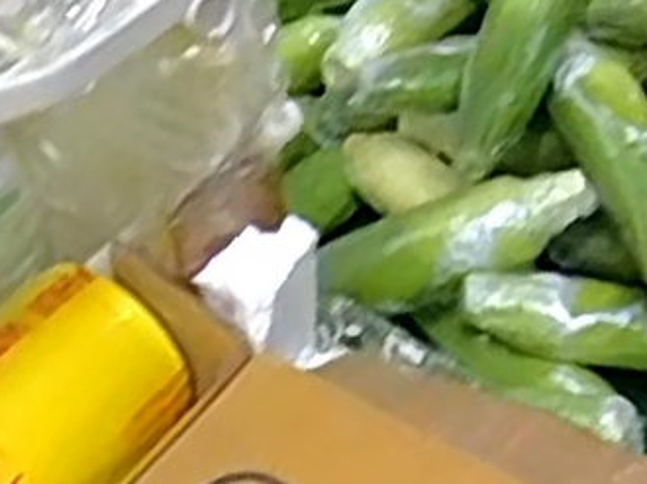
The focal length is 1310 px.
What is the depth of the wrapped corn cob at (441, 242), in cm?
81.4
